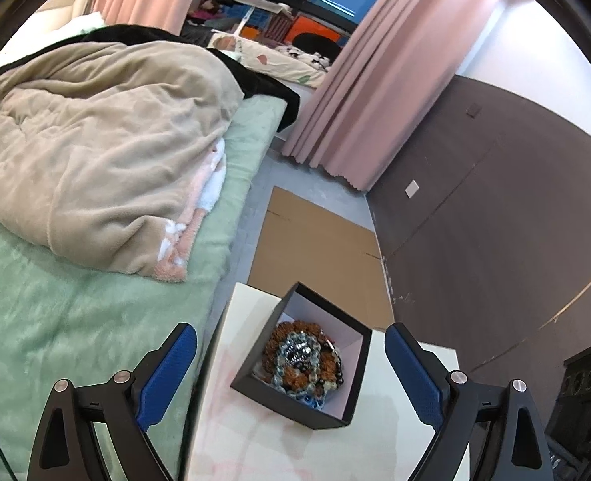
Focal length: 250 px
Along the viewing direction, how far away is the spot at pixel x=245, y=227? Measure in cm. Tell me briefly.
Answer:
Relative to the camera, the spot at pixel x=245, y=227 sits at a depth of 102.3 cm.
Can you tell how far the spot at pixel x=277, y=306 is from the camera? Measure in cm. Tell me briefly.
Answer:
In camera coordinates, the spot at pixel x=277, y=306 has a depth of 25.2 cm.
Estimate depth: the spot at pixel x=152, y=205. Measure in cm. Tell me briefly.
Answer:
The spot at pixel x=152, y=205 is at a depth of 25.2 cm.
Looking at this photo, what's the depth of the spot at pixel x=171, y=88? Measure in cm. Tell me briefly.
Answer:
In camera coordinates, the spot at pixel x=171, y=88 has a depth of 36.8 cm.
